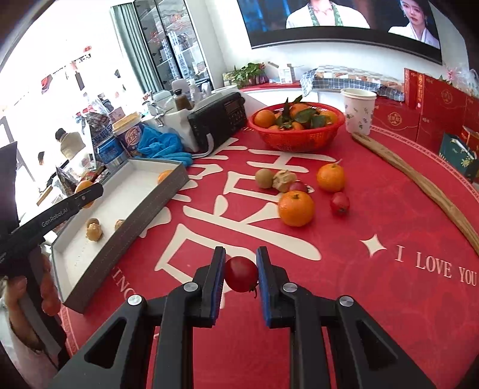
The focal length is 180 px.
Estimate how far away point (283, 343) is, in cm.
10.9
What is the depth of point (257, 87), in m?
1.529
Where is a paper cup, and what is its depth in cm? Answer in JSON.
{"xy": [359, 101], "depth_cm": 23.9}
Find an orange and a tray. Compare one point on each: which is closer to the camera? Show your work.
Orange: pixel (295, 204), depth ≈ 17.1 cm
Tray: pixel (132, 196), depth ≈ 31.3 cm
Comparison: 17.1 < 31.3
Answer: orange
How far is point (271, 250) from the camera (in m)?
0.174
